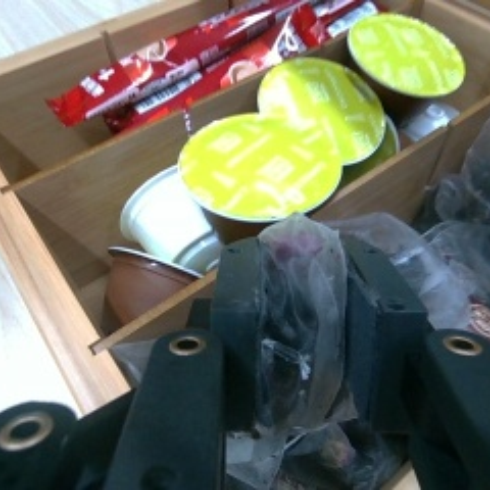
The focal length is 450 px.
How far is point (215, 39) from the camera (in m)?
0.19
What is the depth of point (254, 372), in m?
0.07
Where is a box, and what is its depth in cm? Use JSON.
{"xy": [54, 178], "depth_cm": 15.2}
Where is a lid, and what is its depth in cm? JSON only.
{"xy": [405, 54], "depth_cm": 18.8}
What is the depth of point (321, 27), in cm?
19.9
